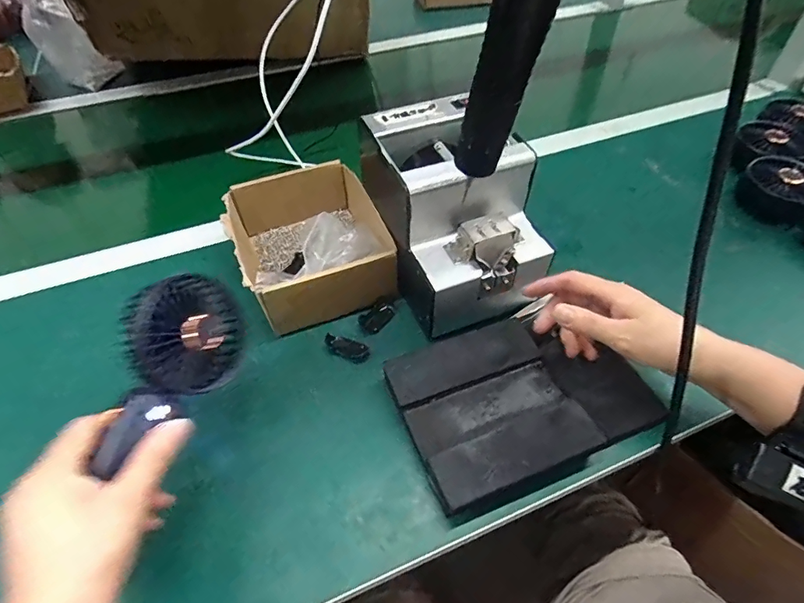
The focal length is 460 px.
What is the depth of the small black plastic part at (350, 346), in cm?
45.5
